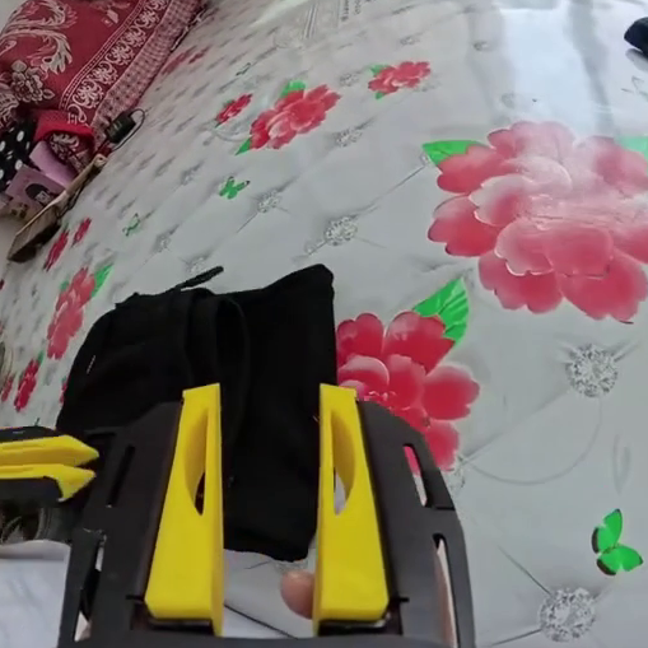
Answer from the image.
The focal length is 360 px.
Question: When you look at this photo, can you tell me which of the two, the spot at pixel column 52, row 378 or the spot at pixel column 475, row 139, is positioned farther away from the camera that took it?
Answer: spot at pixel column 52, row 378

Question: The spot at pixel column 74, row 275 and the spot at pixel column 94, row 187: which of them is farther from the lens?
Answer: spot at pixel column 94, row 187

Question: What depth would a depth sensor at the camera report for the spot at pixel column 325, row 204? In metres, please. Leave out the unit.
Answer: 0.424

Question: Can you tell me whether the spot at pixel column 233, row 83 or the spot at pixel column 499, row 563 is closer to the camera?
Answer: spot at pixel column 499, row 563

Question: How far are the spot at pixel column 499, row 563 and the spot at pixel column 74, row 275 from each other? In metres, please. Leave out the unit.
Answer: 1.006

